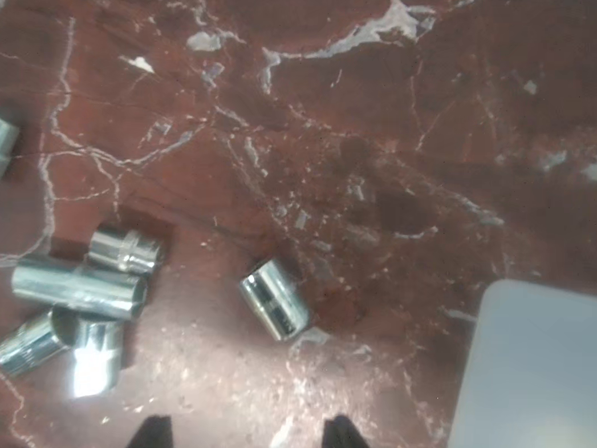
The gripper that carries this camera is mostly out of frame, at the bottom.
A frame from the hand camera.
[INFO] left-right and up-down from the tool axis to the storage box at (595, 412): 12.8 cm right and 3.5 cm down.
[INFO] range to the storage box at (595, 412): 14.0 cm.
